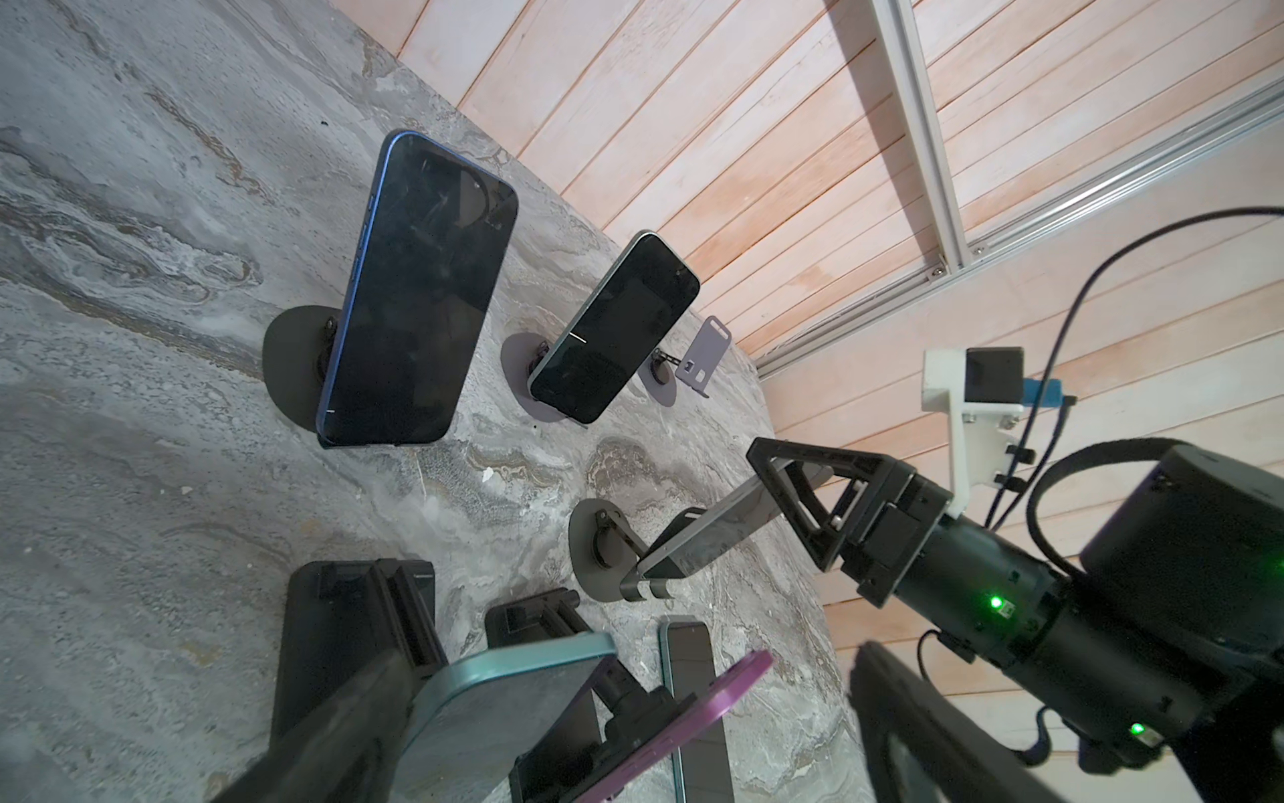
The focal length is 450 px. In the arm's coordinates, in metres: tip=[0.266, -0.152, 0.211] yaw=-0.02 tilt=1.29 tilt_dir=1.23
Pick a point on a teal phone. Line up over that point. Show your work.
Teal phone: pixel (488, 706)
Spot straight below the gripper: (488, 695)
Error right in the picture ~ 0.008 m
Error up in the picture ~ -0.001 m
Picture right, in the arm's axes = (cos(yaw), sin(yaw)) = (cos(-0.02), sin(-0.02)) = (1.000, -0.020)
Picture up, in the arm's axes = (-sin(yaw), cos(yaw)) = (0.020, 1.000)
Move = error right * picture right + error up * picture up = 0.008 * (1.000, -0.020) + (-0.001) * (0.020, 1.000) = (0.008, -0.001) m
Target = tip + move = (0.266, -0.152) + (0.008, -0.001) = (0.274, -0.153) m
Distance to move = sqrt(0.008**2 + (-0.001)**2) = 0.008 m
Already lined up (within 0.02 m)? 0.008 < 0.02, so yes
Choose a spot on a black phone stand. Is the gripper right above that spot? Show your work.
Black phone stand: pixel (301, 330)
Spot straight below the gripper: (488, 695)
Error right in the picture ~ -0.078 m
Error up in the picture ~ 0.176 m
Picture right, in the arm's axes = (cos(yaw), sin(yaw)) = (cos(-0.02), sin(-0.02)) = (1.000, -0.020)
Picture up, in the arm's axes = (-sin(yaw), cos(yaw)) = (0.020, 1.000)
Move = error right * picture right + error up * picture up = -0.078 * (1.000, -0.020) + 0.176 * (0.020, 1.000) = (-0.074, 0.178) m
Target = tip + move = (0.266, -0.152) + (-0.074, 0.178) = (0.192, 0.026) m
Distance to move = sqrt((-0.074)**2 + 0.178**2) = 0.193 m
Lined up (within 0.02 m)? 0.193 >= 0.02, so no
